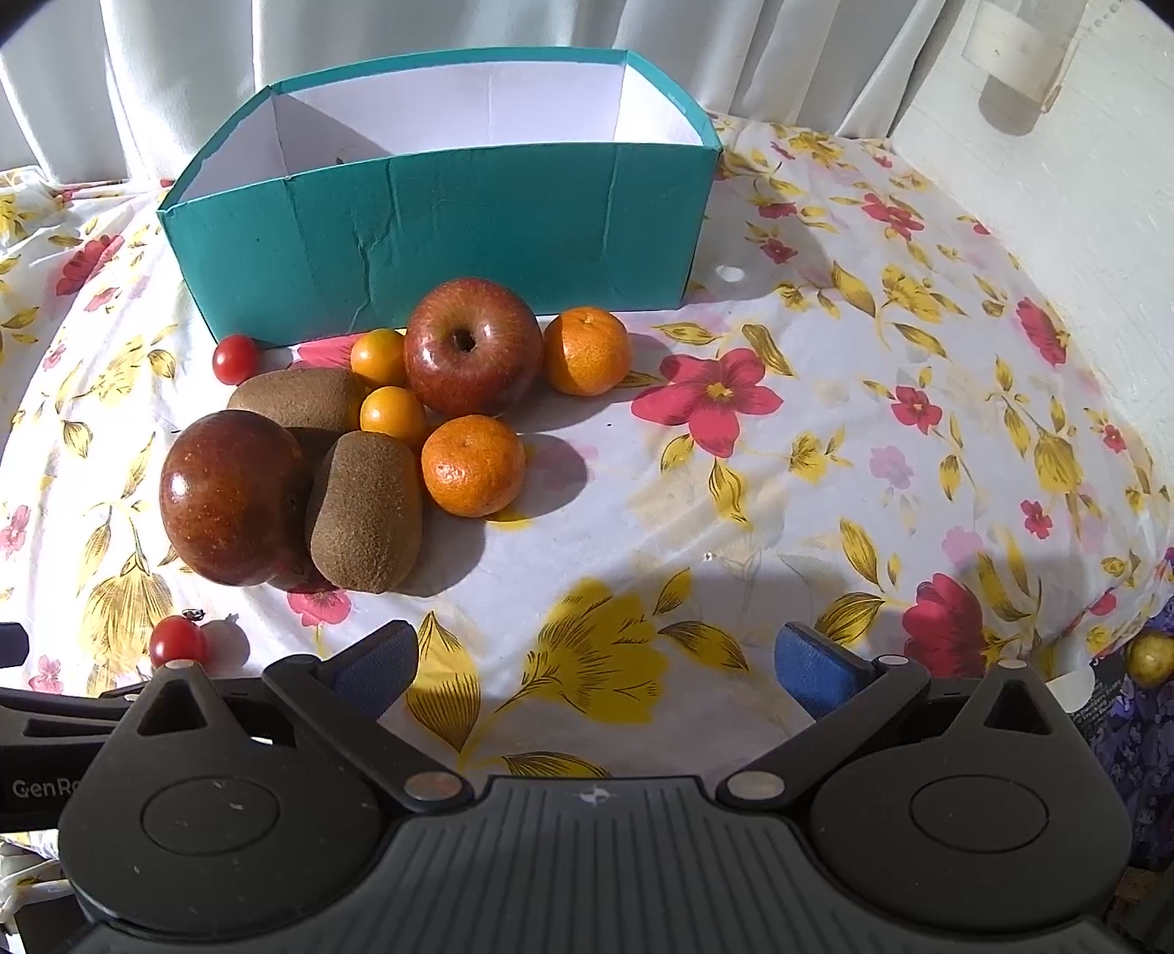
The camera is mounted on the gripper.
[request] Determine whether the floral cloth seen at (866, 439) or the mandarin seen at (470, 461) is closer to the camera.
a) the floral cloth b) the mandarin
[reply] b
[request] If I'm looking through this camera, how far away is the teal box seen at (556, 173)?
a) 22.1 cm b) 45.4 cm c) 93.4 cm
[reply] a
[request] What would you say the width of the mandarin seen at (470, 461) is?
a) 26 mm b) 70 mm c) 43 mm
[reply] c
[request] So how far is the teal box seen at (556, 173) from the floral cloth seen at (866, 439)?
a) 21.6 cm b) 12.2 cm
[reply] a
